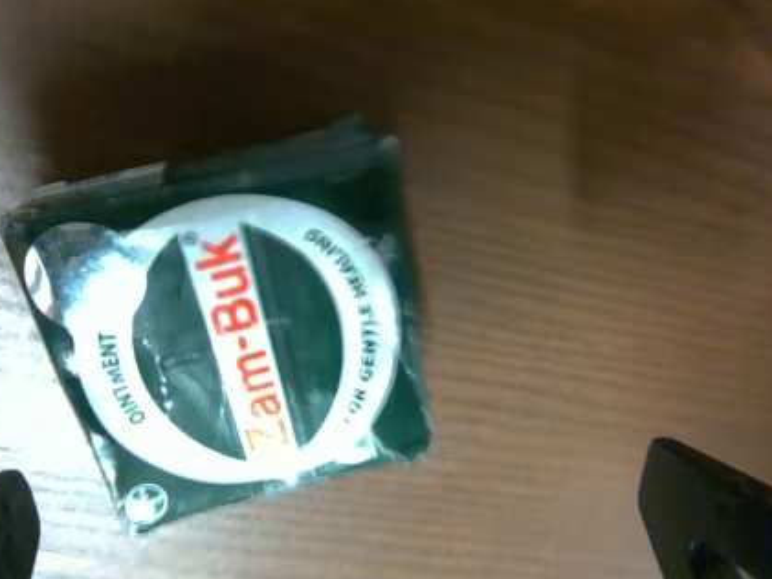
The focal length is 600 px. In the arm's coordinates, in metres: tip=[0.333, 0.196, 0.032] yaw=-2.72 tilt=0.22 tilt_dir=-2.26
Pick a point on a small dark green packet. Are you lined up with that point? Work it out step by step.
Small dark green packet: pixel (217, 272)
Where the gripper would land: (305, 467)
Error right in the picture ≈ -0.014 m
Error up in the picture ≈ 0.037 m
Picture right, in the arm's axes = (cos(yaw), sin(yaw)) = (cos(-2.72), sin(-2.72)) = (-0.912, -0.409)
Picture up, in the arm's axes = (-sin(yaw), cos(yaw)) = (0.409, -0.912)
Move = error right × picture right + error up × picture up = -0.014 × (-0.912, -0.409) + 0.037 × (0.409, -0.912) = (0.028, -0.028) m
Target = tip + move = (0.333, 0.196) + (0.028, -0.028) = (0.361, 0.168) m
Distance to move = √(0.028² + (-0.028)²) = 0.040 m
Lined up (within 0.02 m)? 0.040 ≥ 0.02, so no
